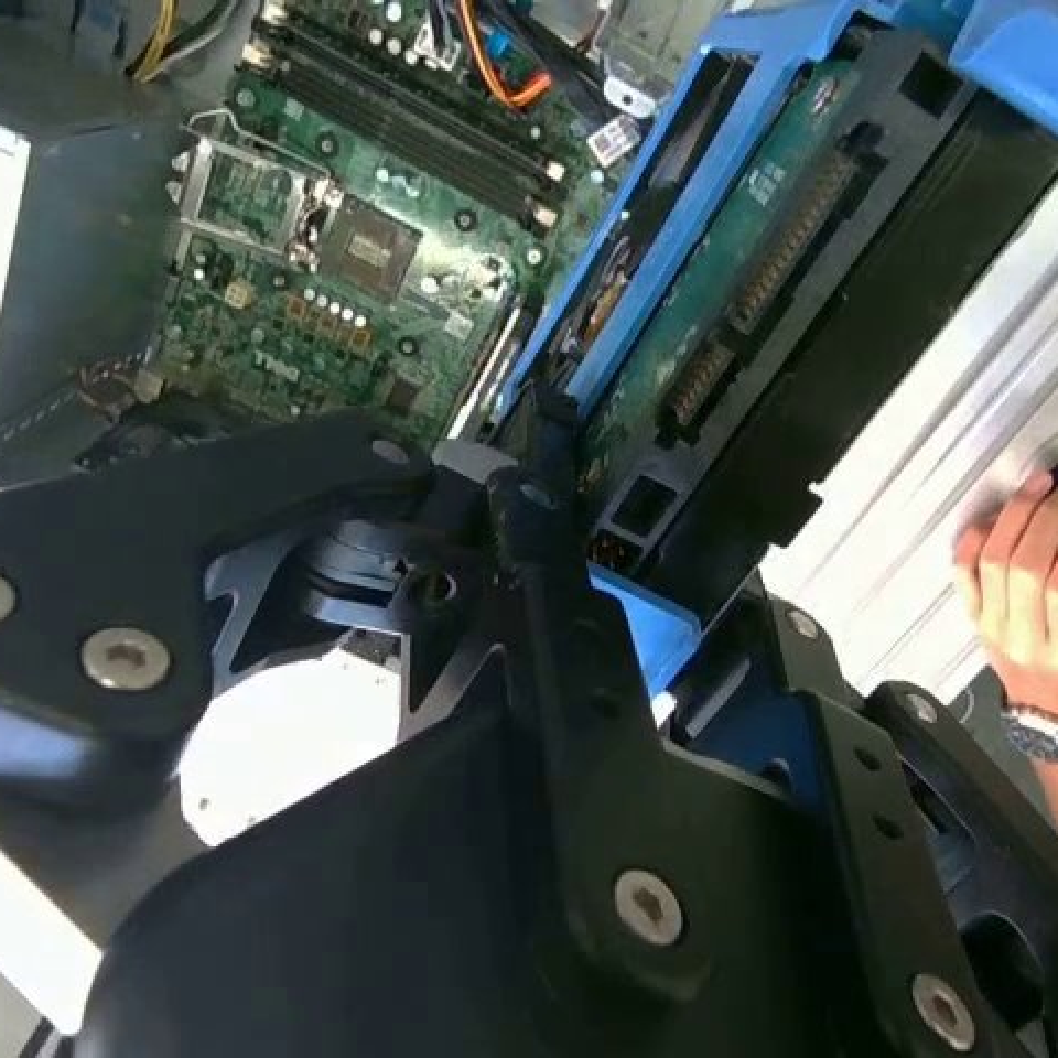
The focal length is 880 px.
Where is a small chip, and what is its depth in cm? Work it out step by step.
Position in the image: (371, 247)
Endpoints: (330, 231), (409, 267)
Apparent span = sqrt((409 - 330)^2 + (267 - 231)^2) = 87 px
Physical span: about 4.3 cm
Depth = focal length * physical span / apparent span = 880 * 4.3 / 87 = 43.5 cm
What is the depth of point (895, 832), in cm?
8.8
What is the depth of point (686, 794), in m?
0.087
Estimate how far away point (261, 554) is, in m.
0.094
